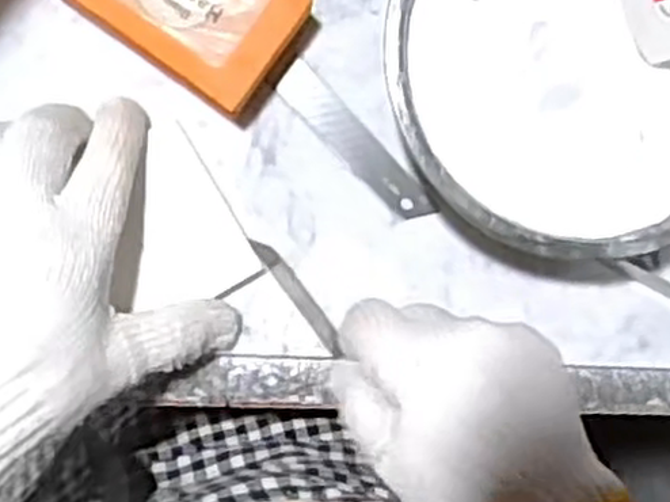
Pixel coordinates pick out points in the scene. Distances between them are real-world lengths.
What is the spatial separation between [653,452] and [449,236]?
101.3cm

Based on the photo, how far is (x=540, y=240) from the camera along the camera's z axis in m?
0.389

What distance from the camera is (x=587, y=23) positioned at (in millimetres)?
402

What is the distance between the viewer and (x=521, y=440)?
0.344 metres

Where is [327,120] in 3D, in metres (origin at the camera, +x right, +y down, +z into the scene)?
(-0.003, -0.059, 0.436)

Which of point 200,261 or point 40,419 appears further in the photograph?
point 200,261

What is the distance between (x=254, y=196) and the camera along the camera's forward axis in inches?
16.93

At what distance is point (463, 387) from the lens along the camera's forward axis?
1.136 ft

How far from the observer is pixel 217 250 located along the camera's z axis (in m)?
0.425

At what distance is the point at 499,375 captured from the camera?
1.154 feet

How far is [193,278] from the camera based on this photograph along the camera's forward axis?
42.4 cm

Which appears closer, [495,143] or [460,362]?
[460,362]

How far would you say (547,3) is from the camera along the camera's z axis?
1.313ft

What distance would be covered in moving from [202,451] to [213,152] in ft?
0.533

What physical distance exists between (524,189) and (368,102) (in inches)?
3.34

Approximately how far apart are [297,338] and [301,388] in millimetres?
27

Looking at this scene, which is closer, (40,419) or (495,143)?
(40,419)

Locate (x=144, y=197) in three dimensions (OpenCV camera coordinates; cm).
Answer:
(-8.0, -2.3, 41.9)

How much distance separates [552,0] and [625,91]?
1.95 inches

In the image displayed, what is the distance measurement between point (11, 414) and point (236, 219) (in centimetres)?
12.5

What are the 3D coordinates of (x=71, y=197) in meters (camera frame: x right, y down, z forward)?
(-0.100, -0.020, 0.377)
